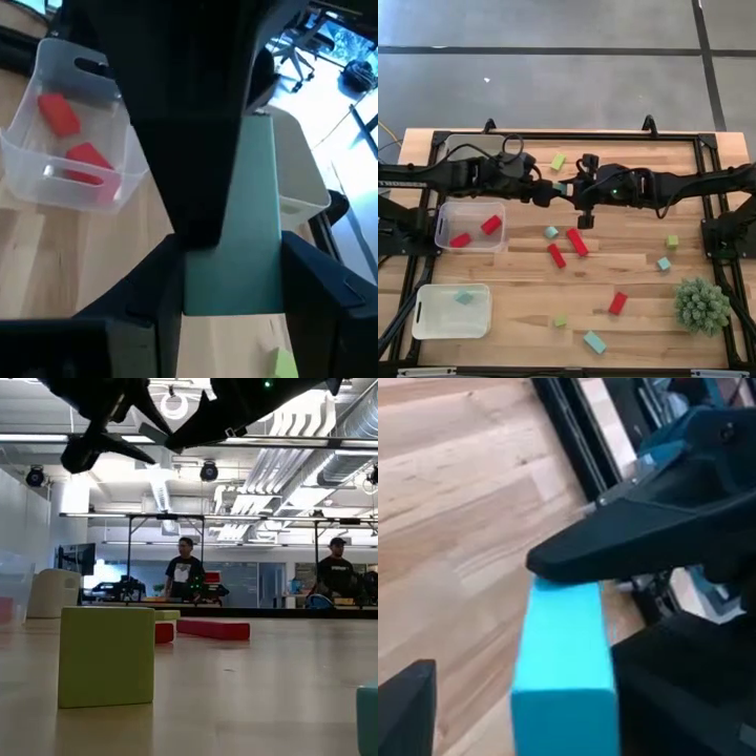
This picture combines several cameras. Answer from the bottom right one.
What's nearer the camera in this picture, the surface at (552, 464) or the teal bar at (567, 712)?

The teal bar at (567, 712) is nearer.

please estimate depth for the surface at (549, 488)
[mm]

The surface at (549, 488) sits about 555 mm away.

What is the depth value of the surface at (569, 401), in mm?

Approximately 620 mm.

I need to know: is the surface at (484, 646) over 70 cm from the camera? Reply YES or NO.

NO.

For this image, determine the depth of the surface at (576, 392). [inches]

Somewhere near 24.7 in.

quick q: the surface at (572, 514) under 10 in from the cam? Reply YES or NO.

NO.

